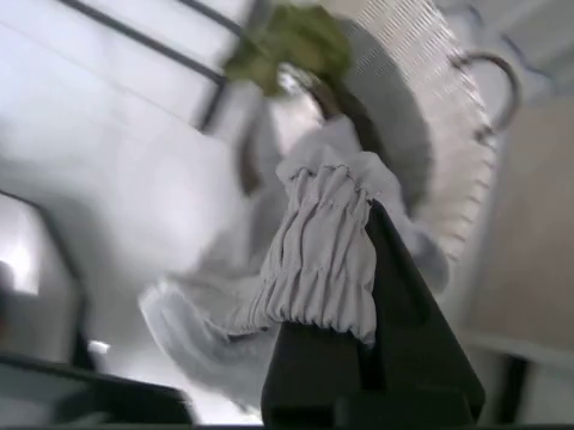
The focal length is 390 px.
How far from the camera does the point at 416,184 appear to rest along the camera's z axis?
29.57 inches

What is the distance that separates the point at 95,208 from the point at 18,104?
0.25m

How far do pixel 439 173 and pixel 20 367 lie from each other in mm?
684

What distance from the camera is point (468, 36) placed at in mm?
1234

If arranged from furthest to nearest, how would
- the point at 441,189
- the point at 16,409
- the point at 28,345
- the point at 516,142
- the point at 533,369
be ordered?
the point at 516,142, the point at 533,369, the point at 441,189, the point at 28,345, the point at 16,409

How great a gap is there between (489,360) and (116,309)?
1075 millimetres

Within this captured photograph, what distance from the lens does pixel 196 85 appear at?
930 mm

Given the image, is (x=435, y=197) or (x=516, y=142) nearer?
(x=435, y=197)

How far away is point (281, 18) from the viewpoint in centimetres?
46.5

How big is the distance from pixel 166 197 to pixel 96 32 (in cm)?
39.0

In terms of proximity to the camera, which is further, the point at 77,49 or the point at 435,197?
the point at 77,49

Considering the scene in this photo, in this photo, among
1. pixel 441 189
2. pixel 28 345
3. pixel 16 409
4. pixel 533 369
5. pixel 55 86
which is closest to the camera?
pixel 16 409

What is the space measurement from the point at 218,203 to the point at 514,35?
1.12 meters

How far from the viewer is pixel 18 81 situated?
81.2 centimetres

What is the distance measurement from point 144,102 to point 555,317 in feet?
3.64

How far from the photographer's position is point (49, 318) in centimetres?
57.3

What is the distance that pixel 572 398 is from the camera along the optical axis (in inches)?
35.55

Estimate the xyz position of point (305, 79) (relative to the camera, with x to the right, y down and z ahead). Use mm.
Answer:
(24, -173, 491)

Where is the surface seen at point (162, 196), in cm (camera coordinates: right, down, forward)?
(-27.8, -4.2, 88.4)

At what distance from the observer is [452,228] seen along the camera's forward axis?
629 mm

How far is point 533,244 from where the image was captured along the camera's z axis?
1.02 m

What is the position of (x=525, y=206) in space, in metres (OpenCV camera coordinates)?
(0.705, -0.027, 1.087)
